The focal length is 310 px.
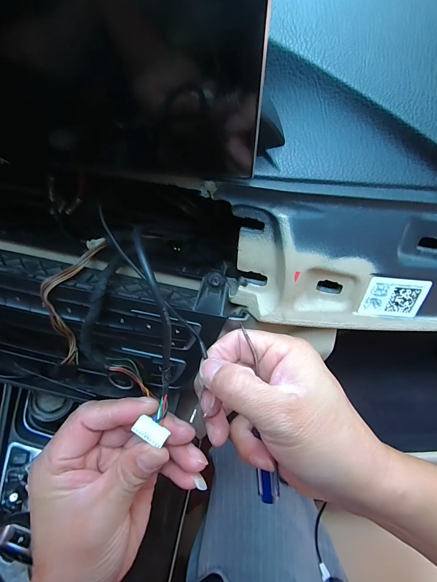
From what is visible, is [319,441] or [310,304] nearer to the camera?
[319,441]

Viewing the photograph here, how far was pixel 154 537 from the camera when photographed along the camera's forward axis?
1.210 feet

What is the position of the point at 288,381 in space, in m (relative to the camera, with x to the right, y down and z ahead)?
(0.042, 0.054, 0.184)

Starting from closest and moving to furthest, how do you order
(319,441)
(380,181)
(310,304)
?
(319,441) < (380,181) < (310,304)

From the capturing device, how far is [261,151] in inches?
7.73

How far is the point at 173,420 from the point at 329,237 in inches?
5.94

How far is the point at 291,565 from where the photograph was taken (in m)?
0.34

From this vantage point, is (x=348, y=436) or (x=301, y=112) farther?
(x=301, y=112)

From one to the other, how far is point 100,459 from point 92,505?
3.0cm

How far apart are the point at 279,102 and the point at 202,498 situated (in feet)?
1.50

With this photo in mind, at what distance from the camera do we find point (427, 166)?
0.19m

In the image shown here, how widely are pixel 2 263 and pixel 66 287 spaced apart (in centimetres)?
6.1

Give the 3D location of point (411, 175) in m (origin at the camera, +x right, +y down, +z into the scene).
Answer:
(0.119, -0.071, 0.190)

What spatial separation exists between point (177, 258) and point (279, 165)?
0.12 m

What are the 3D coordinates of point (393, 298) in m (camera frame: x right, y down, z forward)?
(0.123, 0.005, 0.217)

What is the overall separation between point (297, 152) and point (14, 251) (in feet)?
0.76

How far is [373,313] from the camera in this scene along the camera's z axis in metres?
0.22

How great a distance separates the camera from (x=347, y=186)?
0.19m

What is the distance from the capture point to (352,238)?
0.642 feet

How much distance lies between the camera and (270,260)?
0.21 metres

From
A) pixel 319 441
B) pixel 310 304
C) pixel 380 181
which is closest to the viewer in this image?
pixel 319 441

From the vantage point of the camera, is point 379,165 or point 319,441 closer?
point 319,441

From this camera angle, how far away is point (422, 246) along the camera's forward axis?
8.09 inches
